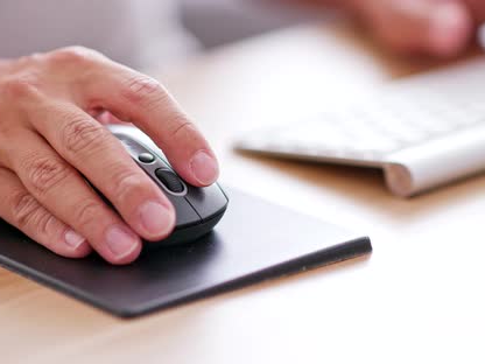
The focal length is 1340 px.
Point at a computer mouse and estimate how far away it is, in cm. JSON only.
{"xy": [180, 194], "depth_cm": 62.3}
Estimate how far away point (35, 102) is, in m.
0.665
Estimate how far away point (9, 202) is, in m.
0.651
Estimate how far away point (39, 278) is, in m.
0.603
